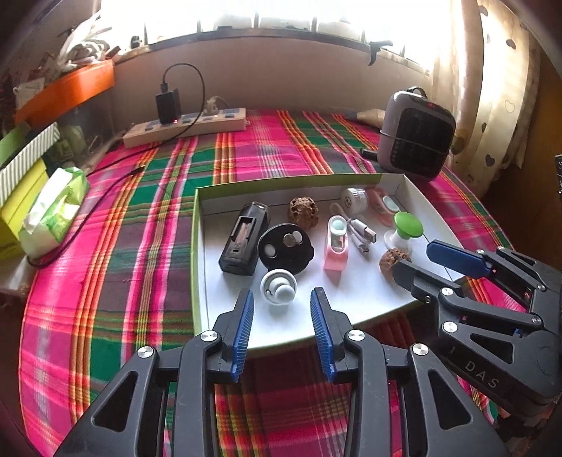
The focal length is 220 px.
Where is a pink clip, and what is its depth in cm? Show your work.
Position in the image: (336, 241)
Opposite edges: (326, 241), (348, 244)
Span in pixels = √((348 − 326)² + (244 − 241)²) = 22 px
Physical span ≈ 1.9 cm
Depth = focal length × physical span ÷ span in pixels = 220 × 1.9 ÷ 22 = 19.0 cm
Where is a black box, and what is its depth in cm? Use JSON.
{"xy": [242, 239], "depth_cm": 16.9}
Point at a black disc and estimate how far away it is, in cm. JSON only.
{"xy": [286, 248], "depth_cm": 16.9}
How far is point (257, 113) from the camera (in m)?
0.436
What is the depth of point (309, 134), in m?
0.371
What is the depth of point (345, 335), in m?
0.078
